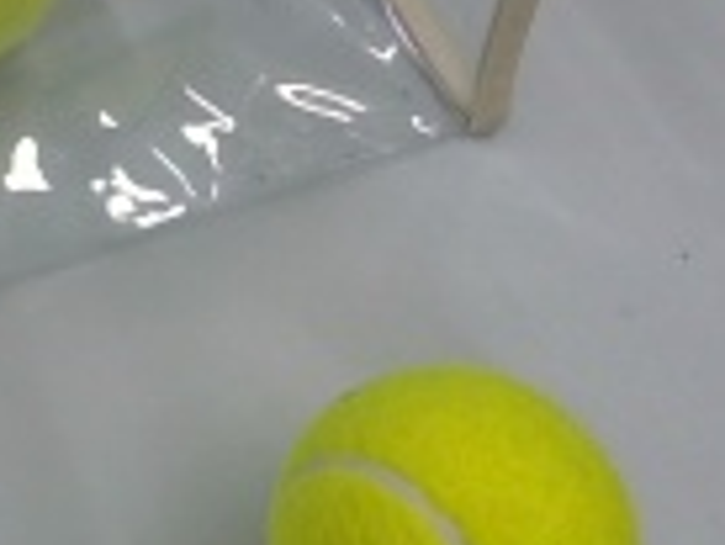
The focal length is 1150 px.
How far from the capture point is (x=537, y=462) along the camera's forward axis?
205mm

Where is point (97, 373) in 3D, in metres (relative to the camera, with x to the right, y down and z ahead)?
(-0.059, 0.023, 0.254)

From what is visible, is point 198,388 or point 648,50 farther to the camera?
point 648,50

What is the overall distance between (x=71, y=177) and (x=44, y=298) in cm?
3.5

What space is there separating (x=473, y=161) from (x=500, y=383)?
0.362ft

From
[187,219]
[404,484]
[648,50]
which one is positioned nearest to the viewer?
[404,484]

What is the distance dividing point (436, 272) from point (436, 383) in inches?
3.23

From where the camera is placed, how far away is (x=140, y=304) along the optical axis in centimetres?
26.5

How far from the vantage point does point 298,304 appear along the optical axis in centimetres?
27.9

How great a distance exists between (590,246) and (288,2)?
10.5 centimetres

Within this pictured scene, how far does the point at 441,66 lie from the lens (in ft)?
1.067

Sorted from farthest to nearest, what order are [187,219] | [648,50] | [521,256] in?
[648,50]
[521,256]
[187,219]

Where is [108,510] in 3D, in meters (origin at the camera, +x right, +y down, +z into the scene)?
(-0.054, 0.050, 0.241)

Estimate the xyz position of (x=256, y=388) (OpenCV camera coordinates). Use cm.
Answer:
(-2.5, 2.6, 26.5)

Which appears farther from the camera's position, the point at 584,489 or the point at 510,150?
the point at 510,150

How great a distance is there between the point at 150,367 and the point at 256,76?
0.092 m

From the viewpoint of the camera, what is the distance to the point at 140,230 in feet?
0.903

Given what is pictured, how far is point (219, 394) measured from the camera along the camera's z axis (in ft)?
0.858

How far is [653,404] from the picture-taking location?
0.971 feet

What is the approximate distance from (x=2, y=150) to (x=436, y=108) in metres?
0.119

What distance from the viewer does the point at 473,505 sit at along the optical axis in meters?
0.198

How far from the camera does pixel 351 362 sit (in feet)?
0.905

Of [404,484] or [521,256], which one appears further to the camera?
[521,256]
